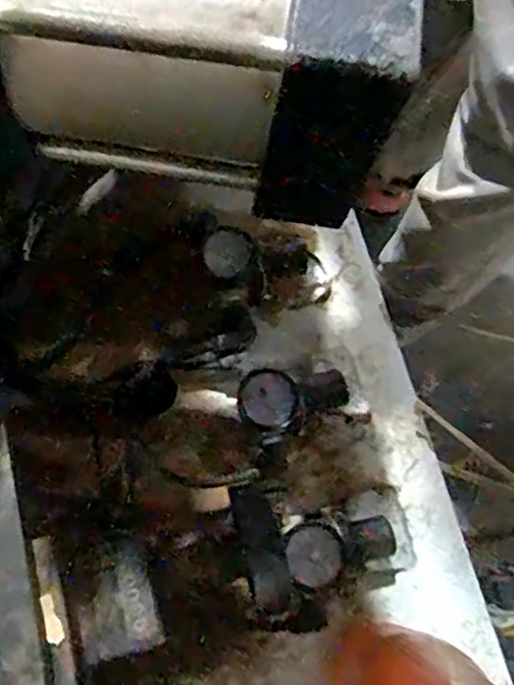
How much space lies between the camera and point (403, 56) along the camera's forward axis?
0.133m

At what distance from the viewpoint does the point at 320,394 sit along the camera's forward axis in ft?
1.647

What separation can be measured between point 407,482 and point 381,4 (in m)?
0.400

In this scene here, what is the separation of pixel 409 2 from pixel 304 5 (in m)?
0.022

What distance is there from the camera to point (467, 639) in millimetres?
464

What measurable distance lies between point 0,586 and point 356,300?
0.368m

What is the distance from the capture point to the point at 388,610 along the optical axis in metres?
0.478

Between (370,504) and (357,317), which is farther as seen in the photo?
(357,317)

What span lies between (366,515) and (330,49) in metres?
0.394

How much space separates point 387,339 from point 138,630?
1.038 feet

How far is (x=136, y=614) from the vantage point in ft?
0.900

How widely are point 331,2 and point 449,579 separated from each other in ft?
1.406

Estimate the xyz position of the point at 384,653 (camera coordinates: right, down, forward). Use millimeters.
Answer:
(74, 182, 408)

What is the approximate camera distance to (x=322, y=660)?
1.425 ft

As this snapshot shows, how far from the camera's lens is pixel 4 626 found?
0.230m

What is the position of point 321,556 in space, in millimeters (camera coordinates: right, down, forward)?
(42, 143, 459)

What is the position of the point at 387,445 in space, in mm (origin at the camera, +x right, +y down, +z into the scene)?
(94, 75, 499)

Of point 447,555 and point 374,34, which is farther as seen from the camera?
point 447,555

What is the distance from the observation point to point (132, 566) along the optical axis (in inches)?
11.00

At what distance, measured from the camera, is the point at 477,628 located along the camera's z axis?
45.9 centimetres

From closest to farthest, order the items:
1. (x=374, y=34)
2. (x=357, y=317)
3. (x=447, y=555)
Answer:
1. (x=374, y=34)
2. (x=447, y=555)
3. (x=357, y=317)

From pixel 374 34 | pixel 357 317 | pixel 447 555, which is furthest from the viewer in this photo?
pixel 357 317
